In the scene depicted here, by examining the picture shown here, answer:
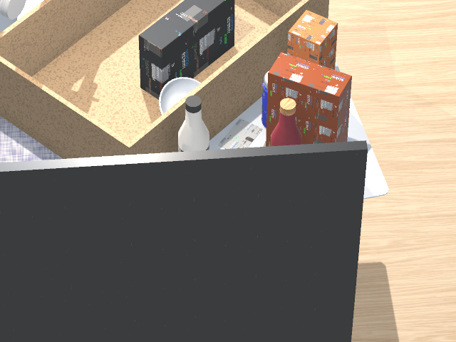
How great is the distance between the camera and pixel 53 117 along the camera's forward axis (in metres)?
3.982

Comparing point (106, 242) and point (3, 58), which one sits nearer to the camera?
point (106, 242)

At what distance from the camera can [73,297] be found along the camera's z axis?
3663 mm

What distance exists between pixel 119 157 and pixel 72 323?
1.441 ft

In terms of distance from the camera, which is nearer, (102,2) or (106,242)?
(106,242)

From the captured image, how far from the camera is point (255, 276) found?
3664 mm

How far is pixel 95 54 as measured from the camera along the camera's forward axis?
4243mm

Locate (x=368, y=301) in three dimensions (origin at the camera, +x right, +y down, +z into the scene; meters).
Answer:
(0.330, 0.308, 4.814)

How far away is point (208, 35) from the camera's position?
163.56 inches

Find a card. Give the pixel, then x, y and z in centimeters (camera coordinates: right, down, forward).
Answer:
(240, 135), at (2.5, -7.1, 409.8)

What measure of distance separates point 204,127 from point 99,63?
1.390ft

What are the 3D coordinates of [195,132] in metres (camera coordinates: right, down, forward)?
(-0.062, -0.072, 3.881)

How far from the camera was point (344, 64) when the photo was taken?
532.8 cm

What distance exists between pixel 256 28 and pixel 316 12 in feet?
0.585

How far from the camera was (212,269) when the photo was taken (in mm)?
3638

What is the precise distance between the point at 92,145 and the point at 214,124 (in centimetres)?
27.0

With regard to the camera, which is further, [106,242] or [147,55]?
[147,55]

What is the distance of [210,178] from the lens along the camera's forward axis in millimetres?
3452
